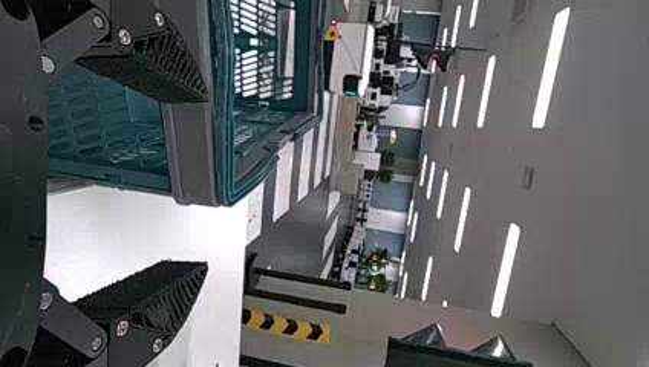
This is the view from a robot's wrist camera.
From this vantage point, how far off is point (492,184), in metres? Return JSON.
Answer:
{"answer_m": 5.003}
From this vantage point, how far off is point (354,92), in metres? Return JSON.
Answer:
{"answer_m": 3.356}
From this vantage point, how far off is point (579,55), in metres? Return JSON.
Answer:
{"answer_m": 3.148}
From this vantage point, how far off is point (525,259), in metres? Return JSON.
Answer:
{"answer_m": 3.598}
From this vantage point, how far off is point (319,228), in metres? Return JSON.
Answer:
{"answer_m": 6.263}
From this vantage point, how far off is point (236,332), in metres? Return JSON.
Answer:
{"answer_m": 0.725}
